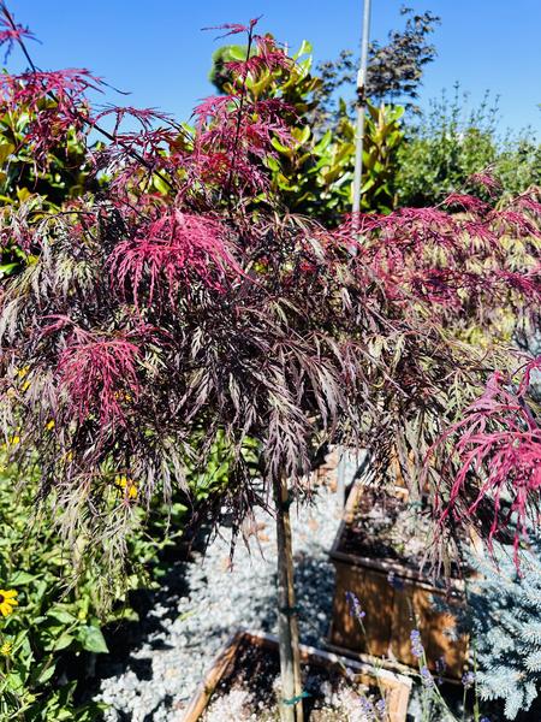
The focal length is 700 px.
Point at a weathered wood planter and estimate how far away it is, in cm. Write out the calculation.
Location: (308, 657)
Endpoints: (209, 669), (409, 681)
Span in the image = √((409 − 209)² + (681 − 669)²) = 200 px
Physical span ≈ 50.0 cm
Depth = focal length × physical span ÷ span in the image = 700 × 50.0 ÷ 200 = 175.0 cm
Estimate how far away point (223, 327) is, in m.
1.257
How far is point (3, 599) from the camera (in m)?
1.546
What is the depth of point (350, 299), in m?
1.370
